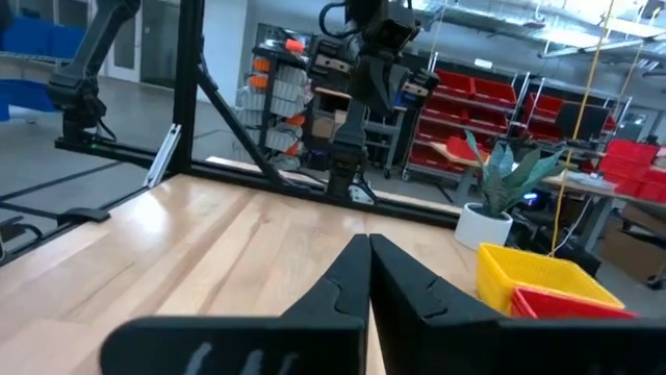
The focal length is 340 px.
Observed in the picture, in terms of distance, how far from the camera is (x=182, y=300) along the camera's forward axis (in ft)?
1.215

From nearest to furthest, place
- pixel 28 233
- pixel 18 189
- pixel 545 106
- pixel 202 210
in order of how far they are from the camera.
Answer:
1. pixel 28 233
2. pixel 202 210
3. pixel 18 189
4. pixel 545 106

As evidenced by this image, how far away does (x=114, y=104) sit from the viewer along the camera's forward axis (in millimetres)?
4444

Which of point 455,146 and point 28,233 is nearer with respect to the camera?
point 28,233

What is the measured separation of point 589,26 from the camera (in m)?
4.319

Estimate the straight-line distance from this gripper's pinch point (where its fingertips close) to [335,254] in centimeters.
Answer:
43.8

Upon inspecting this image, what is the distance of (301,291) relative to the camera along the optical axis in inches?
16.96

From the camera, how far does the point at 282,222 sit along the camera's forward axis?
615 mm

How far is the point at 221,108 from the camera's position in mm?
702

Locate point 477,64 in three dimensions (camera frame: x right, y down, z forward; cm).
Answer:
(181.0, -159.6, 426.1)

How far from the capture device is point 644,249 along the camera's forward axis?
287.7cm

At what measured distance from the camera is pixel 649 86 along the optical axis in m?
4.386

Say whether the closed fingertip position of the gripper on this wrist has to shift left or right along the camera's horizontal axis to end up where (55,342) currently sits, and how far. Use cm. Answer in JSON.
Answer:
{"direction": "left", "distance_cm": 25.2}

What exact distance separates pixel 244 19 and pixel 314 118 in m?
2.061

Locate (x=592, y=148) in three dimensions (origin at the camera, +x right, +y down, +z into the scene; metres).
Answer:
(2.948, -0.477, 3.822)

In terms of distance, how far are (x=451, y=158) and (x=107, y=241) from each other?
226.4cm

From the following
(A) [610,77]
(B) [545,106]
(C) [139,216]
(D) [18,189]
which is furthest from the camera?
(A) [610,77]

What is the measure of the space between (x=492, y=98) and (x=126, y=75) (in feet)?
16.195

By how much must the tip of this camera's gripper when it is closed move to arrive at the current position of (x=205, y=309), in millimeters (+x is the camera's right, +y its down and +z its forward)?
(-149, 111, 254)

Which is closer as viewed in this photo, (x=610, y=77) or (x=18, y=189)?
(x=18, y=189)

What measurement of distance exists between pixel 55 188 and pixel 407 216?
8.510 feet

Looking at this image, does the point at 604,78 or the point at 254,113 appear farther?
the point at 604,78

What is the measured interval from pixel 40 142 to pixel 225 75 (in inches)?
93.70

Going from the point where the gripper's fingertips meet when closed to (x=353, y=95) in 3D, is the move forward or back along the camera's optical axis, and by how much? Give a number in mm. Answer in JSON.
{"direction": "forward", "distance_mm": 341}

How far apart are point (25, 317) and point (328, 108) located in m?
3.765

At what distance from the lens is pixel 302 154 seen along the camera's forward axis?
3.578 m

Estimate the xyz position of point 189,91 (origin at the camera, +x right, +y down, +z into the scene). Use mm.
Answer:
(-296, -203, 691)
